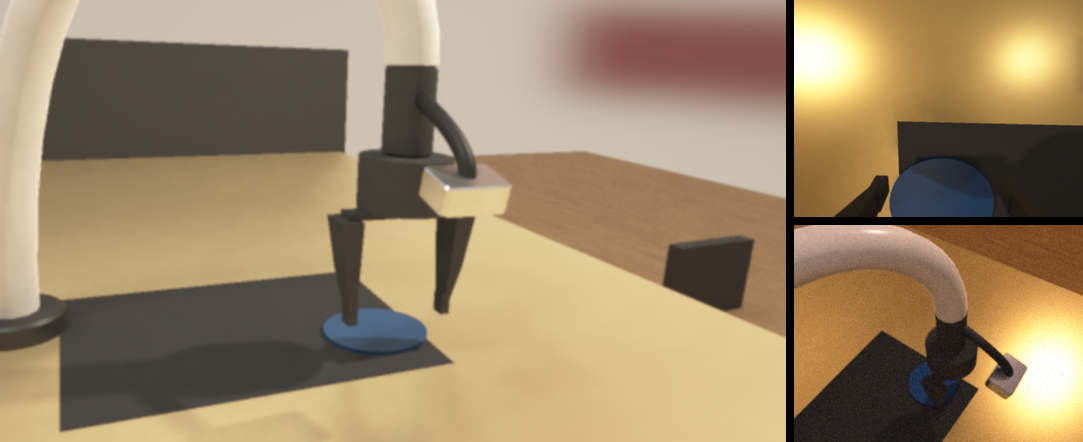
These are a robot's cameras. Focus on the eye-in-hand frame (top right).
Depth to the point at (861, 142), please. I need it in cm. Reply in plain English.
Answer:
The estimated depth of the point at (861, 142) from the camera is 17.0 cm.
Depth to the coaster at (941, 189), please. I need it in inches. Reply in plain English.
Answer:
Seen from the camera, the coaster at (941, 189) lies at a depth of 6.9 in.
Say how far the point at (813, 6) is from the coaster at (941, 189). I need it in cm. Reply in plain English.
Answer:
The direct distance between the point at (813, 6) and the coaster at (941, 189) works out to 18.3 cm.
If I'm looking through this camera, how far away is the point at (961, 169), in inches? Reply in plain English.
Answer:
Looking through the camera, the point at (961, 169) is about 6.7 in away.
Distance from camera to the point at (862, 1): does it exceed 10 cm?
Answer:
yes
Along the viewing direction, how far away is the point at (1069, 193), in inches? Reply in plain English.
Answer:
The distance between the lens and the point at (1069, 193) is 7.0 in.
